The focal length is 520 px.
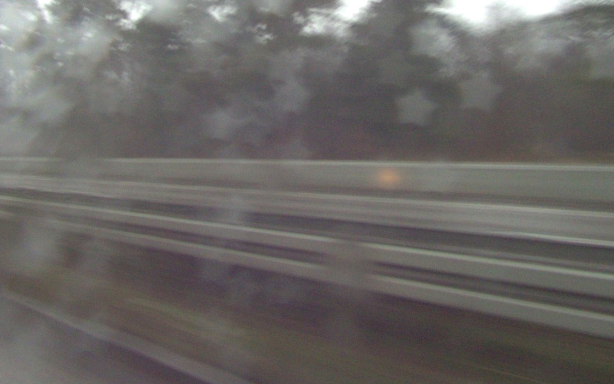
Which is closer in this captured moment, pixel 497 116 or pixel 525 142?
pixel 525 142

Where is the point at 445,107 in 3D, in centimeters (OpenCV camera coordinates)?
(808, -487, 3139)

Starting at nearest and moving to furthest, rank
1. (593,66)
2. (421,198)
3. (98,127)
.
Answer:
(421,198) → (593,66) → (98,127)

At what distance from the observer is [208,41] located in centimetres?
3864

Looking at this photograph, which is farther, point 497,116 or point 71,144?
point 71,144

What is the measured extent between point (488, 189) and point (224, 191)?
7.23ft

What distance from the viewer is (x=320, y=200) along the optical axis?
397 cm

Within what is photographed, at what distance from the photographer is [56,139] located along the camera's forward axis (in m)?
55.7

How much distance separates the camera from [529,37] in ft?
92.5

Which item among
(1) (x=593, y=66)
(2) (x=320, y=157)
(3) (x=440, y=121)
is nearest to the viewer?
(2) (x=320, y=157)

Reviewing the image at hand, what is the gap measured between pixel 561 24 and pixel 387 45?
9.55 m

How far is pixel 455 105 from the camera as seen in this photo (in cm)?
3354

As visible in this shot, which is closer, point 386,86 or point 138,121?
point 386,86

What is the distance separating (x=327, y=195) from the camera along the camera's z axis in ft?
12.8

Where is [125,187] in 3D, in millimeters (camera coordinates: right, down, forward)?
(-1940, -40, 5463)

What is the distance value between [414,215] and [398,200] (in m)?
0.18

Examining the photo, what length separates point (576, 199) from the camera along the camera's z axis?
2.91m

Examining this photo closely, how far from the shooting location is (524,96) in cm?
3194

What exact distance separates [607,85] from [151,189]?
83.8ft

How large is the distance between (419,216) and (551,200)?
841mm

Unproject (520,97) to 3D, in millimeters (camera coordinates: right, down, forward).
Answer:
(12635, -5490, 32081)

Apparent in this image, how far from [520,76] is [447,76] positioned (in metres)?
4.18

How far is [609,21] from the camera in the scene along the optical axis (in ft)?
73.6
